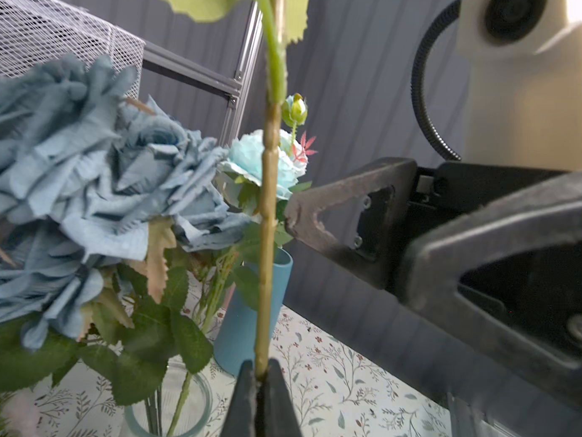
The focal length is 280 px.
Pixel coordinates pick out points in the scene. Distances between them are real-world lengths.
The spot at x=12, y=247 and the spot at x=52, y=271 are 2.3 cm apart.
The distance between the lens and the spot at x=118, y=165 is 12.0 cm.
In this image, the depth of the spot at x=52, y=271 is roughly 12.1 cm.
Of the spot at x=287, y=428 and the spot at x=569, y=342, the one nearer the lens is the spot at x=287, y=428.
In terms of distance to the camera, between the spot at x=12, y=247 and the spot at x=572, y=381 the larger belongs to the spot at x=12, y=247.
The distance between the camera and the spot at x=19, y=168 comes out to 9.0 cm.
